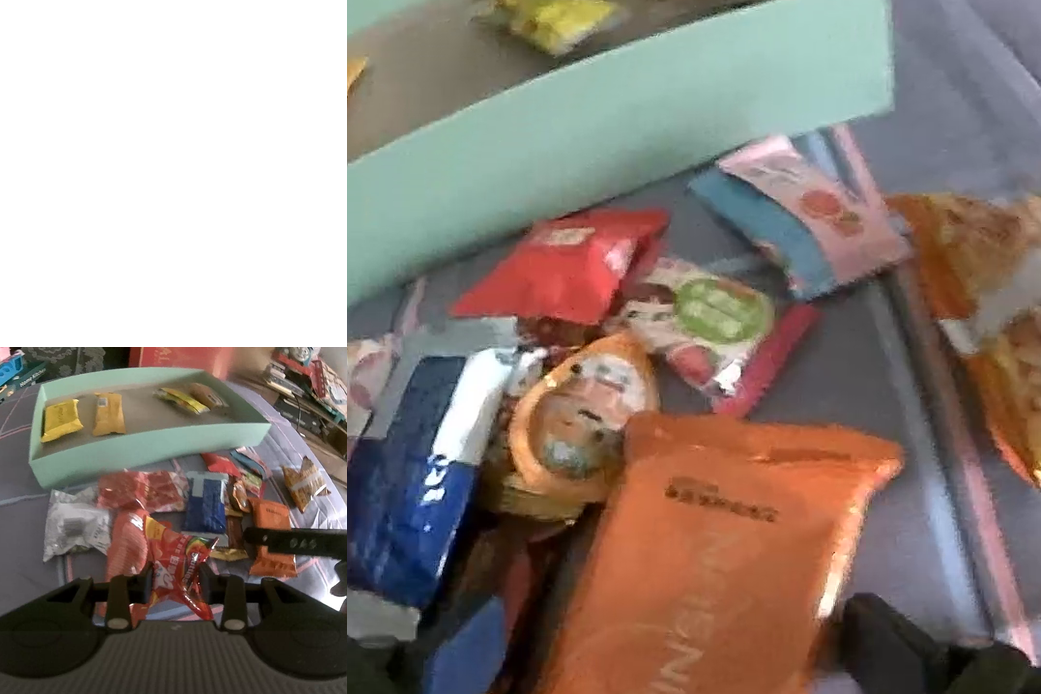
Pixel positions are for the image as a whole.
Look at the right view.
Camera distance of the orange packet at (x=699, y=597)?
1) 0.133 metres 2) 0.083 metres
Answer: 1
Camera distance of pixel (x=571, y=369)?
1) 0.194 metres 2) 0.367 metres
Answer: 1
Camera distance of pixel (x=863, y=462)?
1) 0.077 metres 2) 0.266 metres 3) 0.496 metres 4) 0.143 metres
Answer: 4
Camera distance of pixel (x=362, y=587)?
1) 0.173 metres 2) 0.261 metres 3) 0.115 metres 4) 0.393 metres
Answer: 1
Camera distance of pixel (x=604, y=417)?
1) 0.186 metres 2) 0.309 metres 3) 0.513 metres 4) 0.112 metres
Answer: 1
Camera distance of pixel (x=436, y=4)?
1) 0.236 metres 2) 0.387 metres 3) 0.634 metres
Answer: 2
